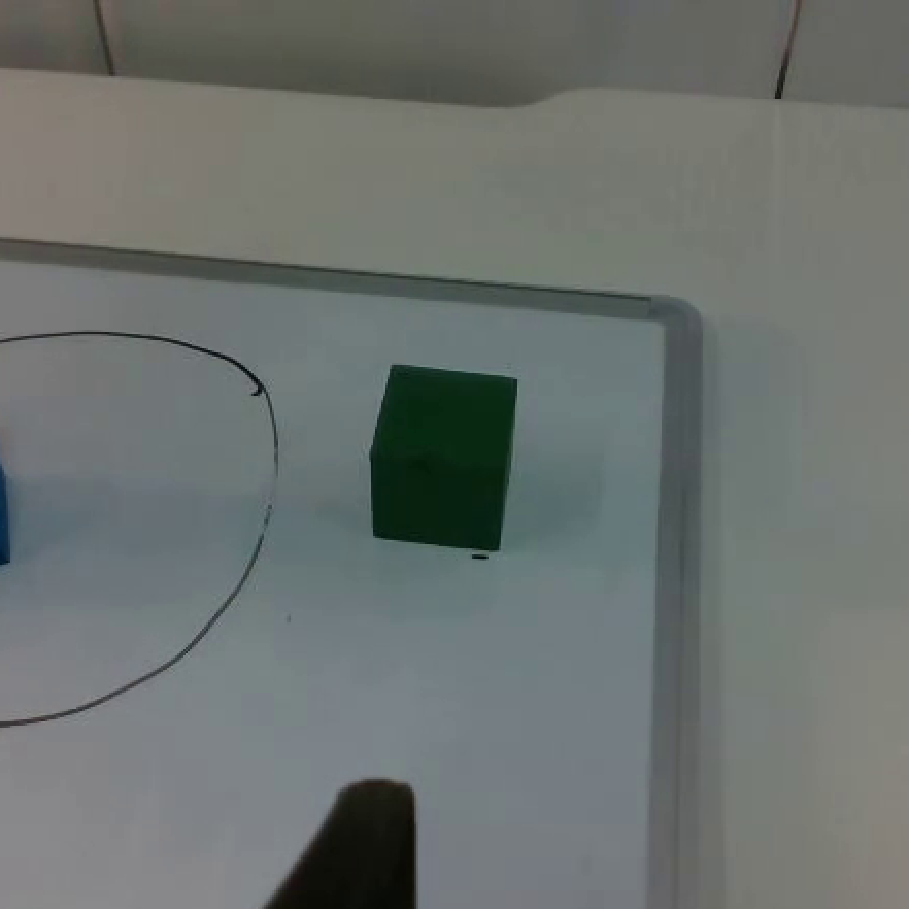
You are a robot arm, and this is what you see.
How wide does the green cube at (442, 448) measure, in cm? 5.0
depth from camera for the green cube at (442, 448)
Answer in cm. 44.8
